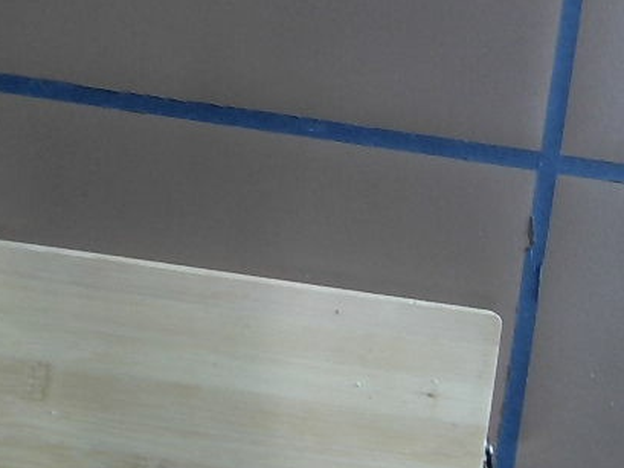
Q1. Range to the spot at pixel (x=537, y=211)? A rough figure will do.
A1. 36 cm

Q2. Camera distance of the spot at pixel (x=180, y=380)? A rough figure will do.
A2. 35 cm

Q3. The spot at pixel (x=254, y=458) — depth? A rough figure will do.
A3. 35 cm

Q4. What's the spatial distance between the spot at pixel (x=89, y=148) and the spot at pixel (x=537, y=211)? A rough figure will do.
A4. 23 cm

